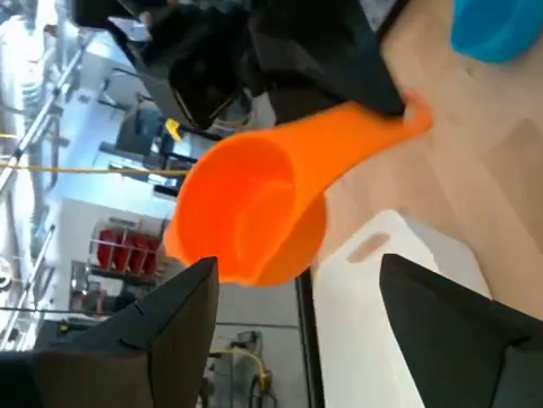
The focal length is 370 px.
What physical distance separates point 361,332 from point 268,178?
9.00 inches

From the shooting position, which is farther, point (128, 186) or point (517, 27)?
point (128, 186)

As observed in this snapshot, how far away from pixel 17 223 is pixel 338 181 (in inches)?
173.91

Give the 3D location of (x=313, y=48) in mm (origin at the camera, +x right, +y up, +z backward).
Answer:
(20, 75, -177)

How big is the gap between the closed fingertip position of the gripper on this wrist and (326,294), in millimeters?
279

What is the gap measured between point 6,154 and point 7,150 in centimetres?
4.8

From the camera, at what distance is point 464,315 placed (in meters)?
0.067

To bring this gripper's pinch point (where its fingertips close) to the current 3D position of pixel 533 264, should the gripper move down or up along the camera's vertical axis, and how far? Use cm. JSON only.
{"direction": "down", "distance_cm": 2.3}

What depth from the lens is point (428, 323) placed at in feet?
0.259

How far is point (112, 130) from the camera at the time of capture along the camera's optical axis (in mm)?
4179

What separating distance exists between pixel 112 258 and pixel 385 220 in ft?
14.755

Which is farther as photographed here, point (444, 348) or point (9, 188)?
point (9, 188)

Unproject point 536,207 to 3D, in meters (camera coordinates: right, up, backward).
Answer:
(0.194, -0.003, -0.264)

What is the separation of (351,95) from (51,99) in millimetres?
4615

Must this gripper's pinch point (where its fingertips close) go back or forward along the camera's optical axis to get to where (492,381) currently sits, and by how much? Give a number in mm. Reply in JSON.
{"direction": "back", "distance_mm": 49}

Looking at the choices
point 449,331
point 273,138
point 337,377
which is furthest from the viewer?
point 337,377

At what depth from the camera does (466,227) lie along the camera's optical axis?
31.8 centimetres

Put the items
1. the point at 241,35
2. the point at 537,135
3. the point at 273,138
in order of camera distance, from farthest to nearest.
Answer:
the point at 537,135 > the point at 241,35 > the point at 273,138

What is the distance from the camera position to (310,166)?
0.166 m

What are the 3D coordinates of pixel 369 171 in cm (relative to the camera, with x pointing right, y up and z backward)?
(12.8, 4.2, -47.9)

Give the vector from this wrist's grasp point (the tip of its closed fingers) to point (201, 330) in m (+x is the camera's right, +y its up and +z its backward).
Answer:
(-0.026, -0.007, 0.030)

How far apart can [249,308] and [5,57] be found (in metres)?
3.545

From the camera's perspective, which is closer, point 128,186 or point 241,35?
point 241,35

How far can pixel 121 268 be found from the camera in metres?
4.315

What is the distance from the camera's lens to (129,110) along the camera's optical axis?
4.169 m

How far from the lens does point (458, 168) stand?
341 mm

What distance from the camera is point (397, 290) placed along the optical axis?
0.093 metres
